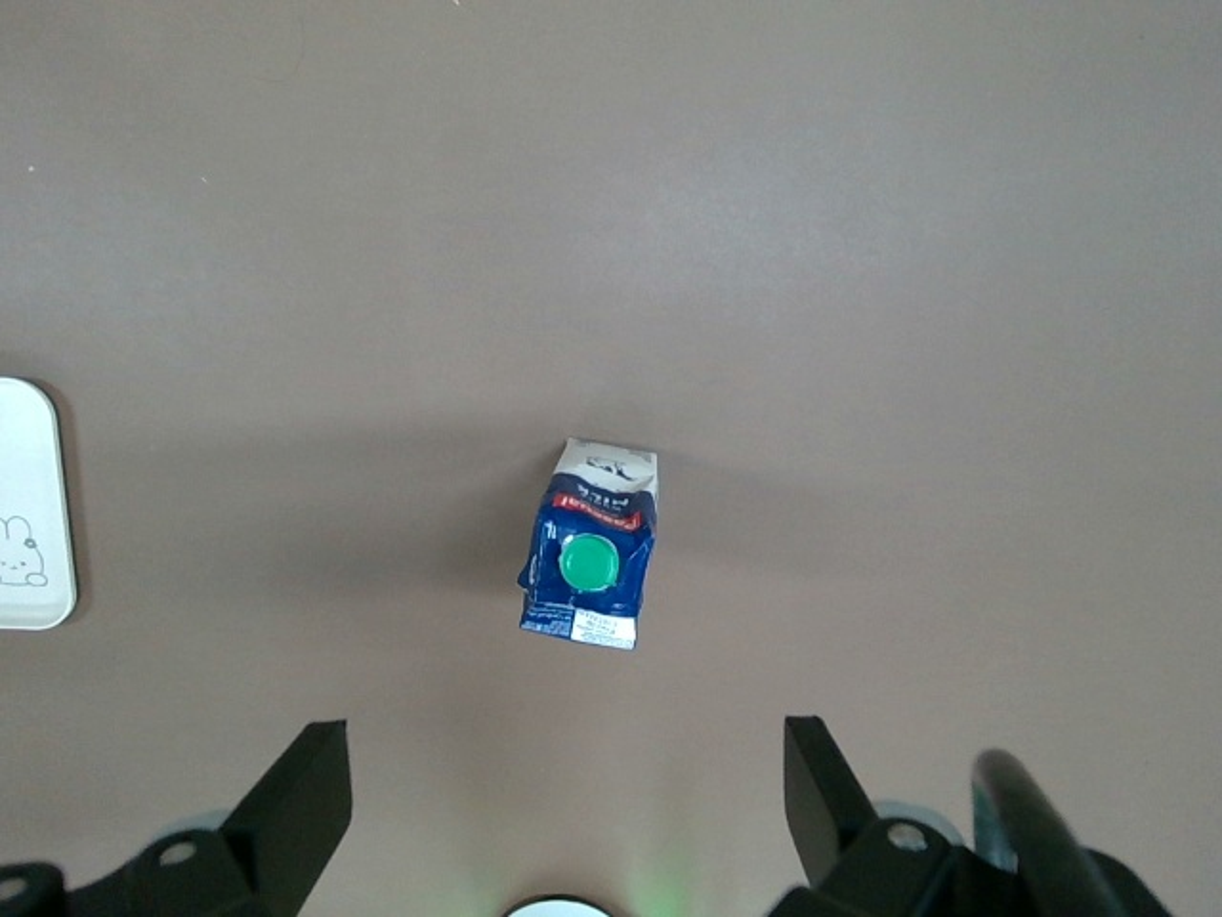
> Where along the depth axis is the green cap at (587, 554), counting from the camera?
Its depth is about 422 mm.
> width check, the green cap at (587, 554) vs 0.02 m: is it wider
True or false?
true
